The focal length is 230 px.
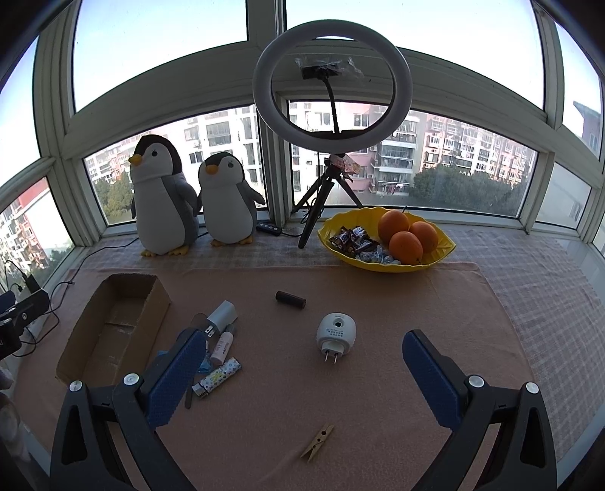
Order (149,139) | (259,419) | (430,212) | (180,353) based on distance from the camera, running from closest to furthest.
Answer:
(180,353), (259,419), (149,139), (430,212)

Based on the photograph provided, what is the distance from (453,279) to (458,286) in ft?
0.070

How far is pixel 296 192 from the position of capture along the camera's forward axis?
597mm

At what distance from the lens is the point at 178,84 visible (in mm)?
339

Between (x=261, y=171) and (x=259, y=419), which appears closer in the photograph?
(x=259, y=419)

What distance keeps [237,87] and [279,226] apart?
355mm

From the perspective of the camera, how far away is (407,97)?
275mm

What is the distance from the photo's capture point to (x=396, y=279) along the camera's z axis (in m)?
0.435

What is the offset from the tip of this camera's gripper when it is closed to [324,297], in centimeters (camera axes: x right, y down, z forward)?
(3.7, 2.6, 27.9)

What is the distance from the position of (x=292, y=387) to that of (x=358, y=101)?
1.829ft

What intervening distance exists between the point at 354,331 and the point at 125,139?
0.748 metres

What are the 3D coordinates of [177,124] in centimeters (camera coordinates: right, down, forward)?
(-32.0, -34.9, 45.4)

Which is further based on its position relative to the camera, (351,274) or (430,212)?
(430,212)

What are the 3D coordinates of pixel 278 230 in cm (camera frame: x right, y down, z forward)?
(-6.0, -7.5, 56.6)

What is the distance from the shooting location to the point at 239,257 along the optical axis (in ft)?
1.653

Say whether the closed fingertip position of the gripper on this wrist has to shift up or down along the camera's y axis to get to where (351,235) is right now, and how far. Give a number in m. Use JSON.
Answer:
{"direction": "up", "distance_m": 0.091}

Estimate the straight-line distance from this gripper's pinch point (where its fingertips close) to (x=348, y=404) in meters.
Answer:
0.208

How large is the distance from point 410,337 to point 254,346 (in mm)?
286

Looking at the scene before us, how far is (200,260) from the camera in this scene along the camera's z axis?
50.1 cm

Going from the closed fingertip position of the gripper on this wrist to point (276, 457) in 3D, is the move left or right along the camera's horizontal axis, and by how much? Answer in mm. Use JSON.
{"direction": "left", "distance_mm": 33}

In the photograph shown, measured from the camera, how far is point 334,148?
1.278 feet

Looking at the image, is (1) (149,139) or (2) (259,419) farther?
(1) (149,139)

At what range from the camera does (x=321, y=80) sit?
334 mm

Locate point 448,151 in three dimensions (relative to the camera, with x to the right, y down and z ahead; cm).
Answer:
(40.1, -30.6, 50.0)

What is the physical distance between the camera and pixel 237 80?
0.351 metres

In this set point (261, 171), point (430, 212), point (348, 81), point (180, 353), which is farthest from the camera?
point (430, 212)

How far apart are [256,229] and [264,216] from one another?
0.046 meters
